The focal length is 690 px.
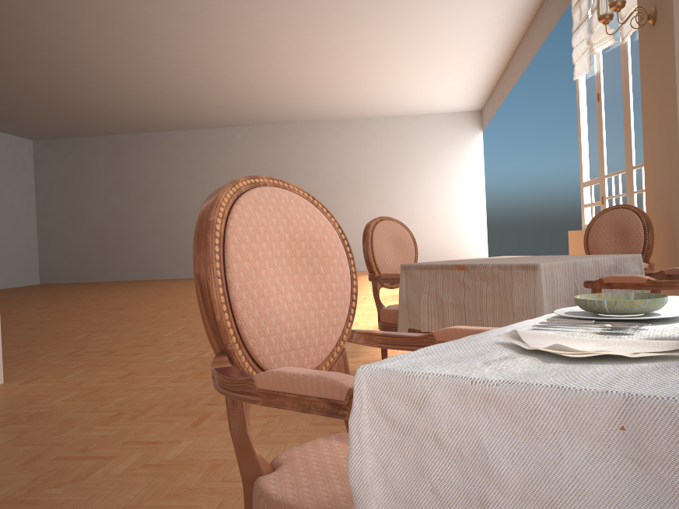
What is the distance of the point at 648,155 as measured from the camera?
13.1 ft

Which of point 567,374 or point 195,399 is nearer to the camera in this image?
point 567,374

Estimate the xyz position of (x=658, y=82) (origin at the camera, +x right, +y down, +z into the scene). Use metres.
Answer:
(1.73, -0.93, 3.77)

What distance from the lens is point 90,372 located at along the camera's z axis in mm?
4589

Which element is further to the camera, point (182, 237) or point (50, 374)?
point (182, 237)

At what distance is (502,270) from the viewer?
2813mm

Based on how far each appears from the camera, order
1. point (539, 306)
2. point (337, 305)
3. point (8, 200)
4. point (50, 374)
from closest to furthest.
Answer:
point (337, 305), point (539, 306), point (50, 374), point (8, 200)

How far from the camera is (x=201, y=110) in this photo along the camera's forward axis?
16.0 metres

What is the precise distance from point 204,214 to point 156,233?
1813cm

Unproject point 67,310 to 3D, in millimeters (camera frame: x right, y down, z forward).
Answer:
(-3871, 796, 9753)

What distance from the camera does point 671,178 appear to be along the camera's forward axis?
3.65 m

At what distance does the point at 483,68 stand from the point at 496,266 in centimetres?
1128

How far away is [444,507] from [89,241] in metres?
19.6

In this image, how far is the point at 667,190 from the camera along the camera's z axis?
12.2 ft

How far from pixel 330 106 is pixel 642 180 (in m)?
11.4

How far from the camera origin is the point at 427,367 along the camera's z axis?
634 millimetres

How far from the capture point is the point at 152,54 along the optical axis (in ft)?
36.7

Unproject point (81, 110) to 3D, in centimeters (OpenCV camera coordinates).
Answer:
(-578, -322, 1533)

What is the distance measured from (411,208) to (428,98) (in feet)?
10.5

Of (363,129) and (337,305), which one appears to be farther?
(363,129)

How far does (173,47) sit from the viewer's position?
10.9 metres

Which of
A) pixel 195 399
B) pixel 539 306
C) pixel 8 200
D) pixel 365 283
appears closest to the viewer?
pixel 539 306

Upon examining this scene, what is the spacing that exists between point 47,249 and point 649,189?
18.0 meters
